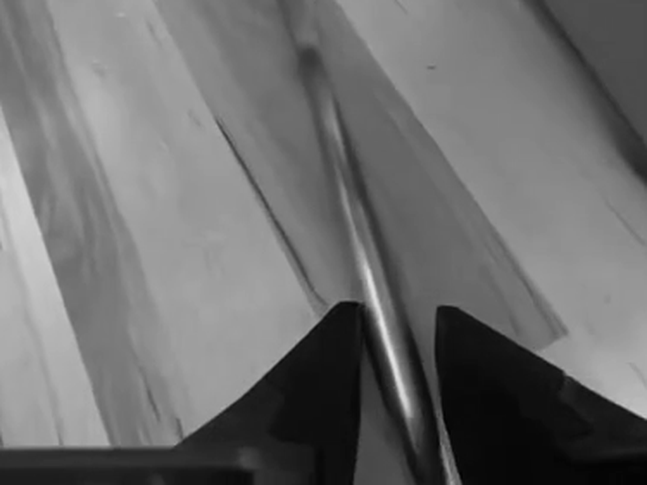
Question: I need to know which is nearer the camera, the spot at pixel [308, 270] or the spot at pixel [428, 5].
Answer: the spot at pixel [308, 270]

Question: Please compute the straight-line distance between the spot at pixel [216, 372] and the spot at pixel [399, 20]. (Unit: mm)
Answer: about 86mm

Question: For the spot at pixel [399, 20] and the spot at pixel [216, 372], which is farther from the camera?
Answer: the spot at pixel [399, 20]

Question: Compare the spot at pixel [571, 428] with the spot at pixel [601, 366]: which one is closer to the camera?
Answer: the spot at pixel [571, 428]

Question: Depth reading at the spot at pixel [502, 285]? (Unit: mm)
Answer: about 99mm

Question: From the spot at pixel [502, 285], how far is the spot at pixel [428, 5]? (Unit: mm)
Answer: about 70mm

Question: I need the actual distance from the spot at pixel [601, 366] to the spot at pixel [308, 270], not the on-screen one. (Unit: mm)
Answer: about 55mm

